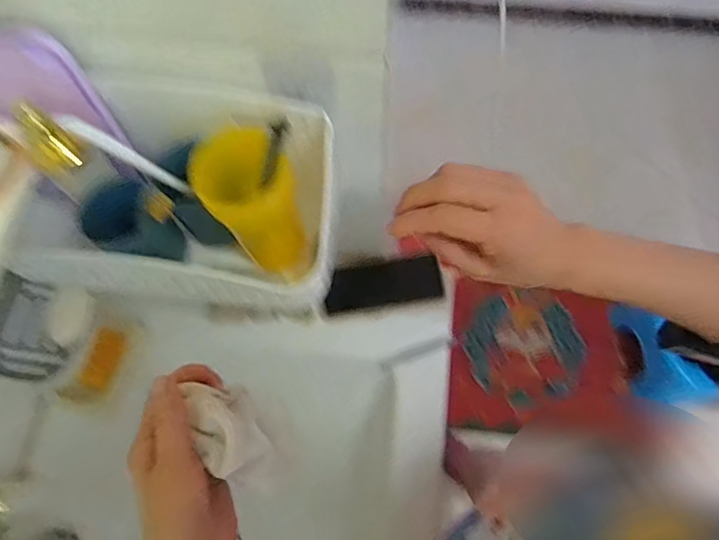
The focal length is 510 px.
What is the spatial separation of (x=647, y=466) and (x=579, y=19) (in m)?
1.505

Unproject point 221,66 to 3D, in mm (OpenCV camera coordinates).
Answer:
(-103, -151, 382)

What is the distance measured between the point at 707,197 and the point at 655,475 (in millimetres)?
872

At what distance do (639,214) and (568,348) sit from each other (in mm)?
646

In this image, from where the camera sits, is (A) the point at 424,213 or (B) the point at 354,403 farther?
(B) the point at 354,403

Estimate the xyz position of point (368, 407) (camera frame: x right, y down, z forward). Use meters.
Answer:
(0.012, 0.177, 0.660)

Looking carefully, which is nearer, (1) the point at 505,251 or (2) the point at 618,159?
(1) the point at 505,251

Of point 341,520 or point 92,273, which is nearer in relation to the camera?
point 92,273

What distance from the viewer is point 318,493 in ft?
2.173

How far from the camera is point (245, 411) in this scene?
13.82 inches

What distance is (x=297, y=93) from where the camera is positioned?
1.324ft

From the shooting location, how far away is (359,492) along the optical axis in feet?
2.105

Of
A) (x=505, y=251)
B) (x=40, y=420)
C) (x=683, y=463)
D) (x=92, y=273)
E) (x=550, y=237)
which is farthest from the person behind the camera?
(x=683, y=463)

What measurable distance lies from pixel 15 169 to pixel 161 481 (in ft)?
0.943

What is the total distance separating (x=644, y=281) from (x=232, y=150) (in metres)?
0.317

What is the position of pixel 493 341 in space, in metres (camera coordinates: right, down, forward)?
(0.369, 0.196, 1.413)

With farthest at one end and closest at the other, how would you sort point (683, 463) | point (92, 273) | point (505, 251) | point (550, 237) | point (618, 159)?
point (618, 159), point (683, 463), point (92, 273), point (550, 237), point (505, 251)

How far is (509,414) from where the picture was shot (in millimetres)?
1364

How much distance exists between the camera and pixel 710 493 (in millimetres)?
1167

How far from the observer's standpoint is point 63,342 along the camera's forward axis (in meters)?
0.548

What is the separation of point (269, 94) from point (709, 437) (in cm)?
129.7

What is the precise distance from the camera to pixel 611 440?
1306 mm

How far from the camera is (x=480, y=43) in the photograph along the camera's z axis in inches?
79.32
